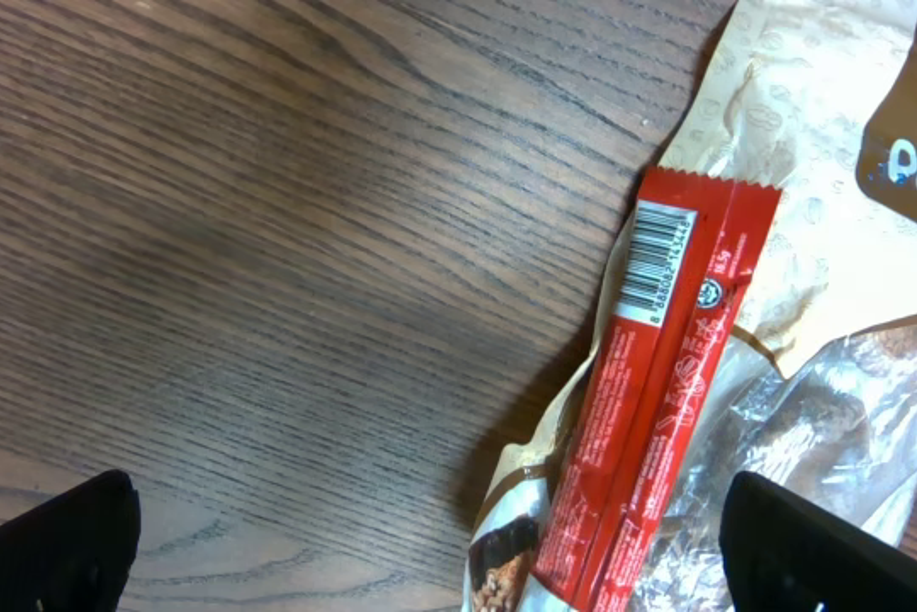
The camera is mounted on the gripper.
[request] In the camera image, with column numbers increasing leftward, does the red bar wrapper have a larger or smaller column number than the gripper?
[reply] Smaller.
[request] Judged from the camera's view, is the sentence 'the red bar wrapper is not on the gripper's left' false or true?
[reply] True.
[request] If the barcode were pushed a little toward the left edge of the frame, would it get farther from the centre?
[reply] No.
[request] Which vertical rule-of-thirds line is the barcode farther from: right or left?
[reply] Left.
